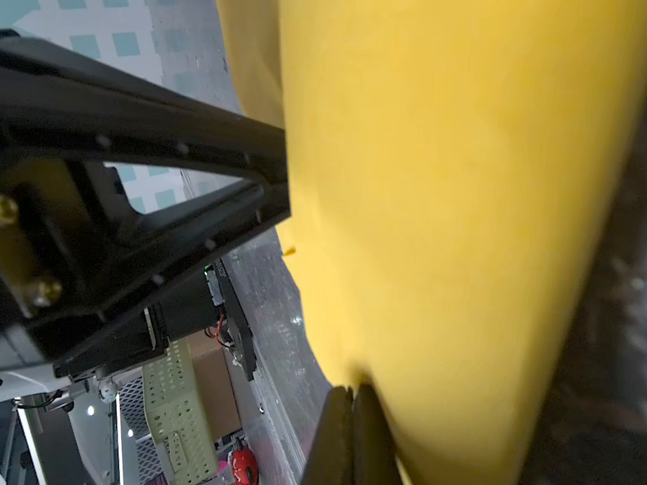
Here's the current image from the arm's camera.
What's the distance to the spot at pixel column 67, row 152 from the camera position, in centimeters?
8.3
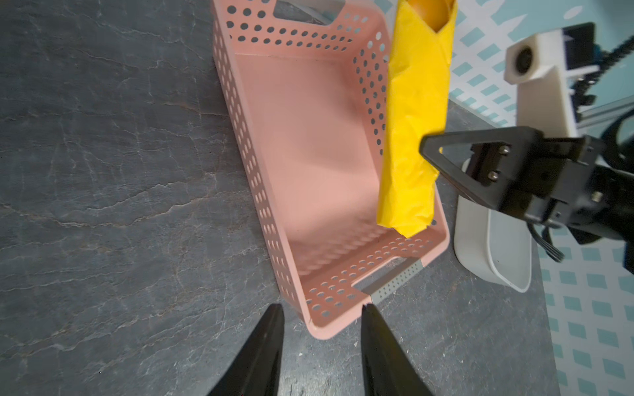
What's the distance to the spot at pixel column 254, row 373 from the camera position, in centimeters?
6.7
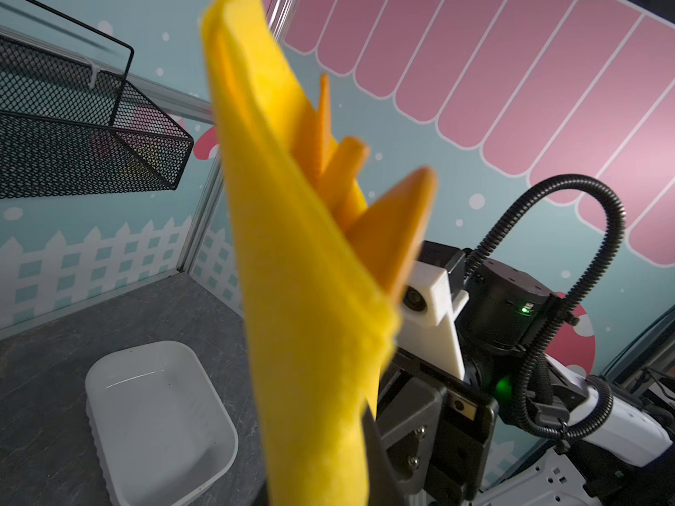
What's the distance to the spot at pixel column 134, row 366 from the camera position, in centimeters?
50.2
